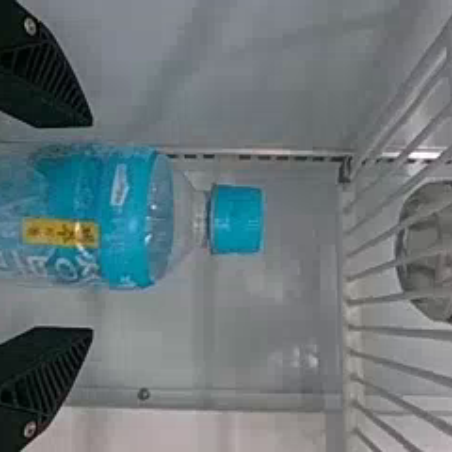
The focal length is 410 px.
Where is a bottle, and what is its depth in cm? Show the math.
Pixel: (66, 215)
Edge pixels: (78, 284), (81, 145)
Size in pixels = sqrt((81 - 78)^2 + (284 - 145)^2) = 139 px
Actual size ≈ 5.6 cm
Depth = focal length * actual size / size in pixels = 410 * 5.6 / 139 = 16.5 cm
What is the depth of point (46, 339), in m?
0.152
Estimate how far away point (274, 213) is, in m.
0.338
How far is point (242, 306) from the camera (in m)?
0.329
